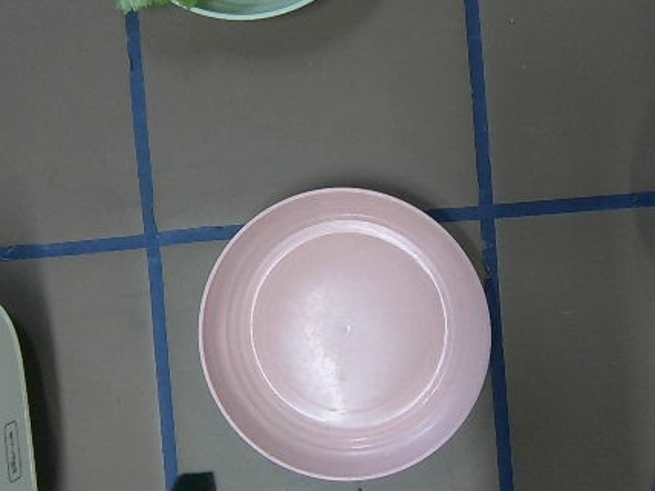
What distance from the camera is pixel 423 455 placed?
48.6cm

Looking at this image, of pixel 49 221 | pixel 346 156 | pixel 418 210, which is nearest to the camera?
pixel 418 210

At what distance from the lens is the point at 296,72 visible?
508 mm

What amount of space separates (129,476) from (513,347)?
0.30 m

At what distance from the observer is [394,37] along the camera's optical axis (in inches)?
19.54

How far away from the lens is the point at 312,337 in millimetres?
513

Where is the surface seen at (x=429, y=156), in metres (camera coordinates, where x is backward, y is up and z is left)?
(-0.498, 0.063, -0.072)

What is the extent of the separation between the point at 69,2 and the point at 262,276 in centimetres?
24.6

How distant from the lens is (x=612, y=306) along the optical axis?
19.03 inches

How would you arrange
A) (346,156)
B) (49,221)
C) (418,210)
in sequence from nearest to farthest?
1. (418,210)
2. (346,156)
3. (49,221)

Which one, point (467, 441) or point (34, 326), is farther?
point (34, 326)

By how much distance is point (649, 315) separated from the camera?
480 mm

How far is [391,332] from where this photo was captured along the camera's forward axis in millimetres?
505

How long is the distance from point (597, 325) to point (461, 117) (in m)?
0.17

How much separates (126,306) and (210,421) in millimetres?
105

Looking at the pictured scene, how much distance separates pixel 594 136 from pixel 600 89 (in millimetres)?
33

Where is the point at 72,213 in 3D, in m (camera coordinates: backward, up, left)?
(-0.538, 0.024, 0.188)

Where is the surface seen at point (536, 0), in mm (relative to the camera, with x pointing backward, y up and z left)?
(-480, 170, -145)

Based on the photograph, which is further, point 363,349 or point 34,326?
point 34,326

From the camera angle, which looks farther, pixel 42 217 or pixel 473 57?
pixel 42 217

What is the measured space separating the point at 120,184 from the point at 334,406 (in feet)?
0.74

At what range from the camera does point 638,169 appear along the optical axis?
1.561 feet

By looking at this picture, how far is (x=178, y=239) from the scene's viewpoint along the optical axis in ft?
1.73
